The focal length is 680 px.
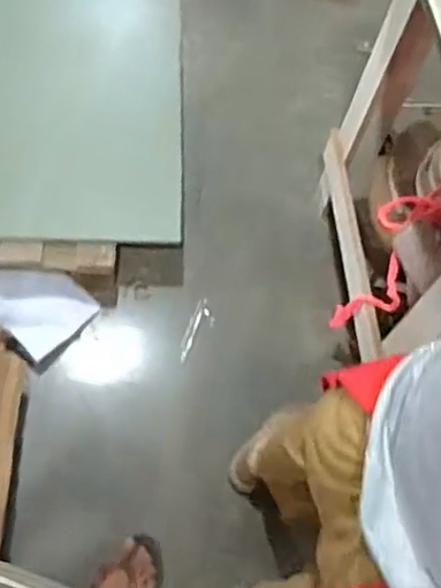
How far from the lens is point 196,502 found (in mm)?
1464

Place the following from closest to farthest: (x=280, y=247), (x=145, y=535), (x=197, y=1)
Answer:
1. (x=145, y=535)
2. (x=280, y=247)
3. (x=197, y=1)

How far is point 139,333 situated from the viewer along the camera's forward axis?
5.466 ft

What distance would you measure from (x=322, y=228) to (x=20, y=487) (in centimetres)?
95.4

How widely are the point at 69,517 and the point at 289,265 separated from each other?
32.07 inches

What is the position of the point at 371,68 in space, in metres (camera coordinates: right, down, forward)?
(0.298, -0.448, 1.357)

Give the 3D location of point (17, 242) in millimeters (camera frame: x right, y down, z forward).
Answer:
(-473, -121, 1560)

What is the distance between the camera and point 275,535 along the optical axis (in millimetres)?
1456

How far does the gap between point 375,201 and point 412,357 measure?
35.77 inches

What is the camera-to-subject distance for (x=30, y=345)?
5.314 ft

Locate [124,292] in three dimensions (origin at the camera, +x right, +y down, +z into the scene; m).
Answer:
(-0.234, -0.003, 1.660)

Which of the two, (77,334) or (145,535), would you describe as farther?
(77,334)

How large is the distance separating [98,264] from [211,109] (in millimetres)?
552

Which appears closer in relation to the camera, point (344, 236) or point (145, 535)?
point (145, 535)

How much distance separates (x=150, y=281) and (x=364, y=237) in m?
0.52

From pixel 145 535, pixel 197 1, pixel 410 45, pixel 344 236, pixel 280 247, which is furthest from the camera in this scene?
pixel 197 1

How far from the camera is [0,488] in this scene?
1346 mm

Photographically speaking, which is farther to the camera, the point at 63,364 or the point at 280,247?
the point at 280,247

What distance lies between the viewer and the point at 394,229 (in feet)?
4.64

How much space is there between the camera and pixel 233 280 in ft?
5.77

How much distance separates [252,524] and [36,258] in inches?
29.55

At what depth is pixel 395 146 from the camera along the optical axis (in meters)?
1.51

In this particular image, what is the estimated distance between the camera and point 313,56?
2028 millimetres
